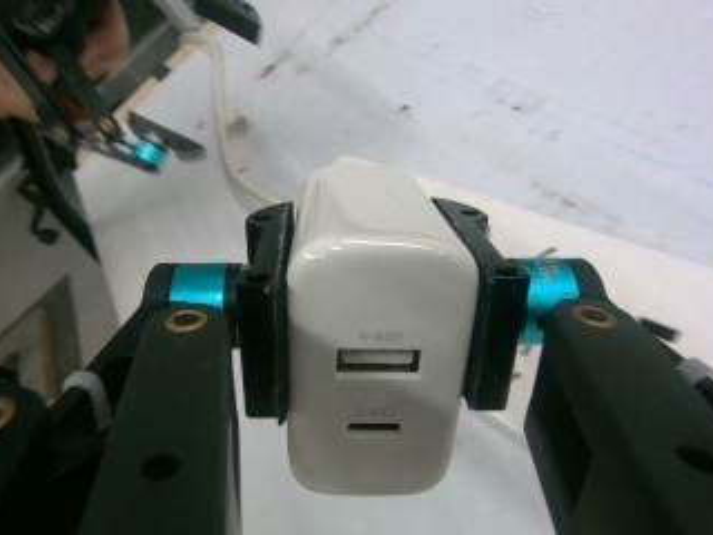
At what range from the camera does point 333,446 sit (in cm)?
9.3

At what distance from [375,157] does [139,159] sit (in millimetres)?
148

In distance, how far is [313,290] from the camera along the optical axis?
0.266ft

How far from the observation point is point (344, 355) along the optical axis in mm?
87

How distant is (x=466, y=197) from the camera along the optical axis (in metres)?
0.24

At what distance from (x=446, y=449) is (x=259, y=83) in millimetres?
403

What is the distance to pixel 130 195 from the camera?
437 mm

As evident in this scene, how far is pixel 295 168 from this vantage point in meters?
0.35

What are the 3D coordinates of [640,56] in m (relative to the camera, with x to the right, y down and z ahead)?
(0.152, -0.113, 0.270)

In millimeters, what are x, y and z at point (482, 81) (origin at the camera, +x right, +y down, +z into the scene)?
(79, -118, 312)

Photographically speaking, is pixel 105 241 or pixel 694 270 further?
pixel 105 241

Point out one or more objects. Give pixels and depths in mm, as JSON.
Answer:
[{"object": "white USB charger", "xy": [375, 357], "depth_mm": 87}]

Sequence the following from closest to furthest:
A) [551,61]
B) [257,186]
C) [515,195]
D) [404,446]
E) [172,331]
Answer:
[172,331] → [404,446] → [515,195] → [551,61] → [257,186]

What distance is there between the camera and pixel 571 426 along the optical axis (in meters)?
0.07

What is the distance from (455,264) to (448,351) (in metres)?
0.02

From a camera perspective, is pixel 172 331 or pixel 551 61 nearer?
pixel 172 331

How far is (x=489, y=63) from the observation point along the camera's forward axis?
12.50 inches
